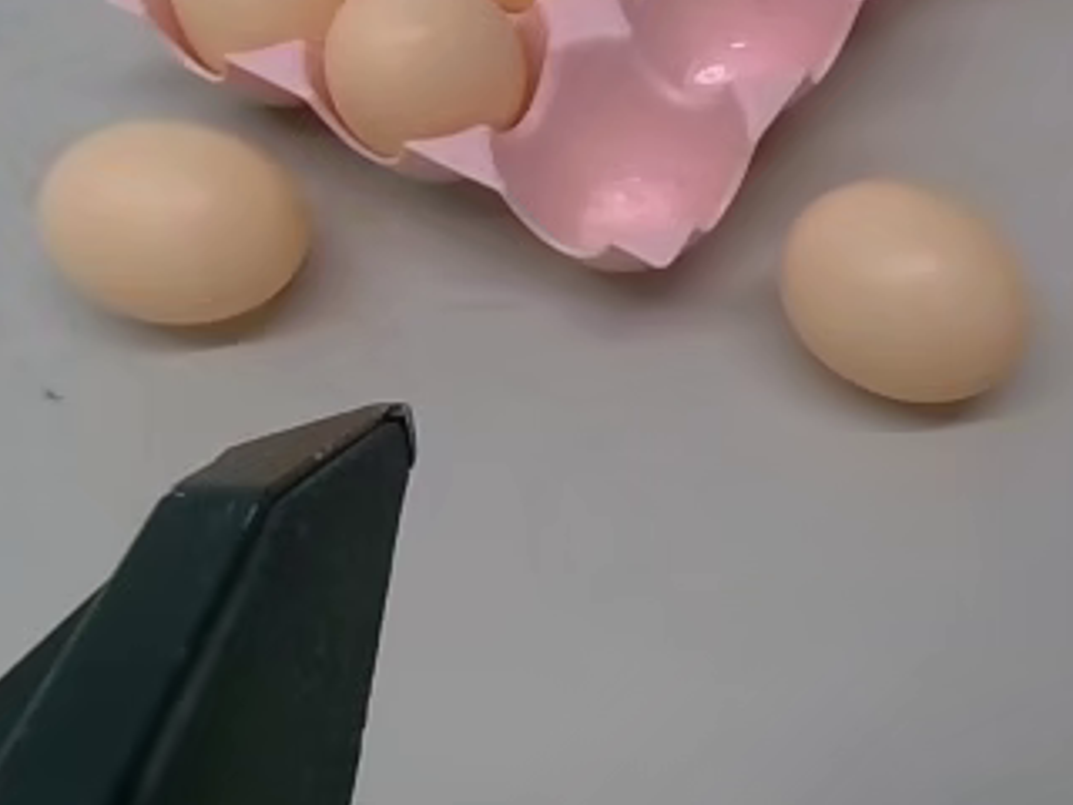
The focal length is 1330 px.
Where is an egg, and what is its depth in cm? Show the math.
Position in the image: (172, 226)
Endpoints: (38, 223), (306, 223)
Apparent span = 306 - 38 = 268 px
Actual span ≈ 4.5 cm
Distance = focal length · actual span / apparent span = 1330 · 4.5 / 268 = 22.3 cm
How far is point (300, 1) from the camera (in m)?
0.258
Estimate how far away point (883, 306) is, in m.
0.223
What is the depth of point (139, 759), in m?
0.061
